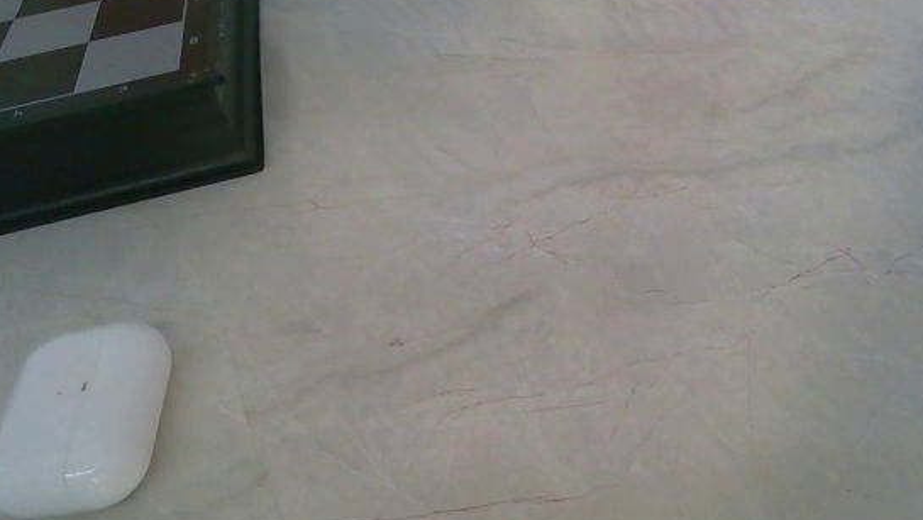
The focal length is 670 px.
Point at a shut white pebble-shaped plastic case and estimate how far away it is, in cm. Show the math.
Location: (80, 417)
Edge pixels: (48, 515), (112, 324)
Apparent span = √((112 - 48)² + (515 - 324)²) = 201 px
Real span ≈ 5.7 cm
Distance from the camera = focal length × real span / apparent span = 670 × 5.7 / 201 = 19.0 cm
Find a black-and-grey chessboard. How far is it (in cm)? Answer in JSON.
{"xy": [85, 73], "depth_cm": 25.9}
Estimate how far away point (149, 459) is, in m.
0.186
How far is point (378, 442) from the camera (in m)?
0.187
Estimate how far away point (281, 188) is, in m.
0.264
